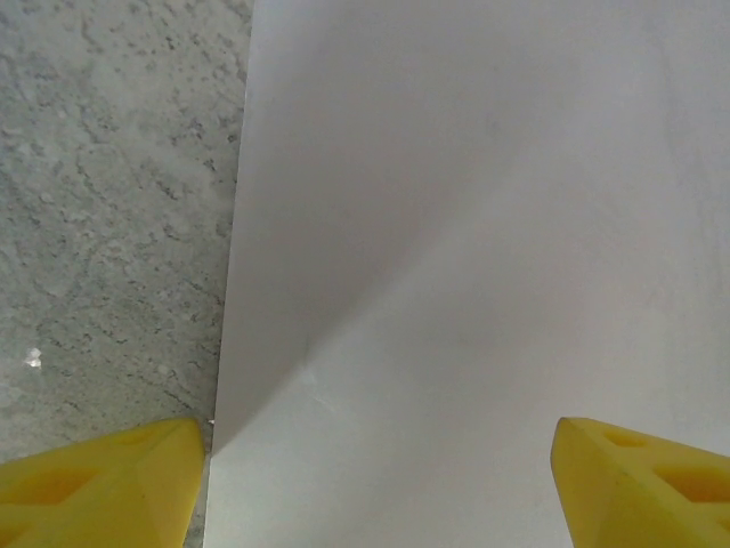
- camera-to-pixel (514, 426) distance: 11.9 centimeters
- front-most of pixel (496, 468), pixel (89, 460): pixel (89, 460)
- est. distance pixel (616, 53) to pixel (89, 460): 13.4 centimeters
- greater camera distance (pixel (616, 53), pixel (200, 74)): pixel (616, 53)
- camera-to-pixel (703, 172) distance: 11.8 centimeters
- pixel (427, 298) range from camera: 10.2 centimeters
